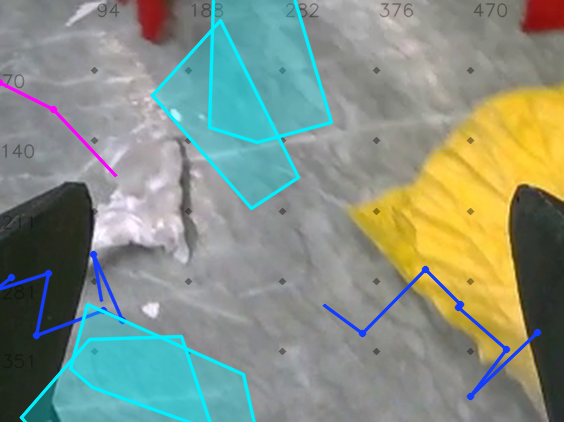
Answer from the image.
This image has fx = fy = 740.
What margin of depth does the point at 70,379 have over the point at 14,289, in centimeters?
About 30.3 cm
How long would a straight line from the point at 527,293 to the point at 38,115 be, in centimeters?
About 35.9 cm
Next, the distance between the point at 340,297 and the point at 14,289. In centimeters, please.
About 28.6 cm
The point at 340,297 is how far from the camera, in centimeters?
About 39.3 cm
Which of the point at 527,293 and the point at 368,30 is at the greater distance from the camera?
The point at 368,30
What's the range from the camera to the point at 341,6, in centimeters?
About 40.1 cm
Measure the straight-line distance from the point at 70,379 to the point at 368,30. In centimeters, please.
About 25.0 cm
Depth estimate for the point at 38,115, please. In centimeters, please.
About 43.5 cm
